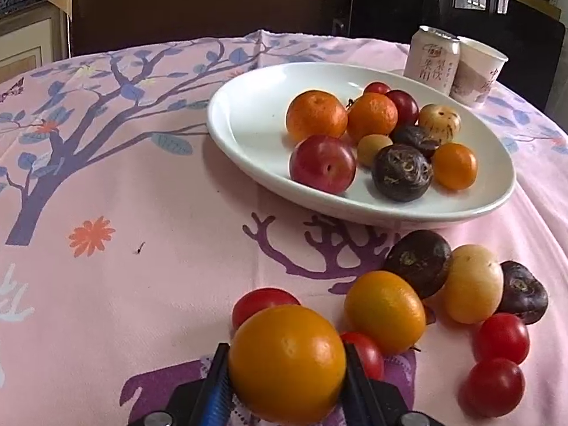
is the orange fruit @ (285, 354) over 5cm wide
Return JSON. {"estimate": false}
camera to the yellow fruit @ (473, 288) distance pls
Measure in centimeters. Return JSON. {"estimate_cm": 16.3}
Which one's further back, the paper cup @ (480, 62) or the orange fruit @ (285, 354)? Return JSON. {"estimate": "paper cup"}
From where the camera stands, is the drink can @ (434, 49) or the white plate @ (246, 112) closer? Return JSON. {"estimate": "white plate"}
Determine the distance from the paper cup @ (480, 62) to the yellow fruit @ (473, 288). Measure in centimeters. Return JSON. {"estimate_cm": 35.3}
